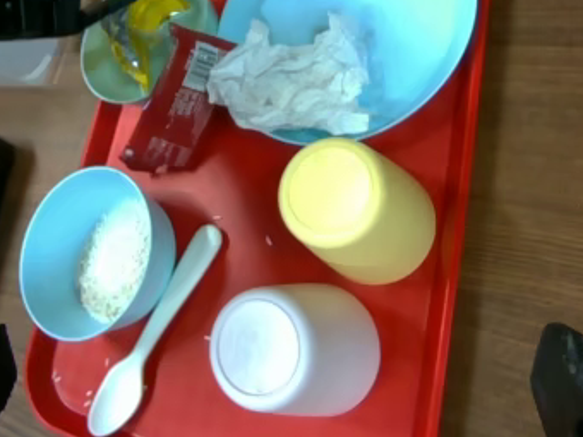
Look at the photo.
Identify the one nearer the gripper fingertips: the yellow cup or the red tray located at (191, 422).
(A) the yellow cup
(B) the red tray
A
State the lateral offset of the rice with respect to the gripper tips.
(A) 11.2 centimetres right
(B) 11.2 centimetres left
B
